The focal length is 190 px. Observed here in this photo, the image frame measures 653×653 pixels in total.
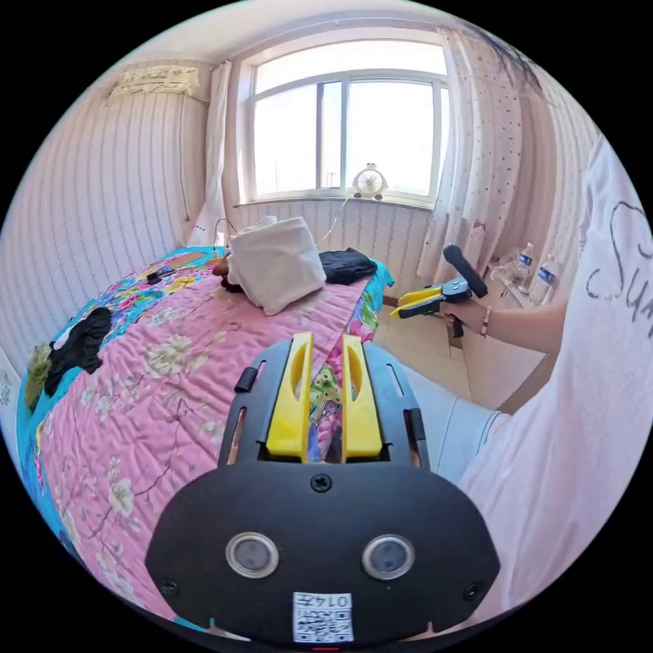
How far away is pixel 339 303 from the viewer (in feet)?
2.70

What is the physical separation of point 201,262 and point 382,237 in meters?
1.77

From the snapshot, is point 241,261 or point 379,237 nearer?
point 241,261

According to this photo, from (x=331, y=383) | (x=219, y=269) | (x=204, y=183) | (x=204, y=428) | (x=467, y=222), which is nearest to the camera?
(x=204, y=428)

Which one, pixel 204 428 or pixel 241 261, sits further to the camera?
pixel 241 261

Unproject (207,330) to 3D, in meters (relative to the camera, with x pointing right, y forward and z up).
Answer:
(-0.487, 0.671, 0.011)

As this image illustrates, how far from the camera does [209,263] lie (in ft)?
4.36

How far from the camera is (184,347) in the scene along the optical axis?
0.60m

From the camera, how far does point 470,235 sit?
126.5cm

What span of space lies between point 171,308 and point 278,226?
27.42 inches

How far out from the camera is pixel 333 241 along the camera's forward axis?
6.606 feet

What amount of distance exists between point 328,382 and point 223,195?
289.0 cm

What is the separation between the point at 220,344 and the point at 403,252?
6.227ft

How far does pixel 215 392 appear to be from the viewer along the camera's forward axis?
463 mm

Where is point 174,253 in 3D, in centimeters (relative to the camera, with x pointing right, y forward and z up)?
(-188.4, 174.6, 97.3)

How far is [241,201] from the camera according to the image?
6.802ft

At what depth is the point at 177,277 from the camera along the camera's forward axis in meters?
1.14

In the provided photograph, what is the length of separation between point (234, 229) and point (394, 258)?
222.1cm

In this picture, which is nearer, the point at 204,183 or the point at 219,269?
the point at 219,269

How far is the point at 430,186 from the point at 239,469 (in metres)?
2.29

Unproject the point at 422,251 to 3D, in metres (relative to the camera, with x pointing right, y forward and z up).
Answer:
(0.914, 1.648, 0.805)

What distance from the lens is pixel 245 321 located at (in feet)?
2.36

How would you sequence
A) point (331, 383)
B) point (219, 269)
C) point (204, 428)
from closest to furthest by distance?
point (204, 428), point (331, 383), point (219, 269)
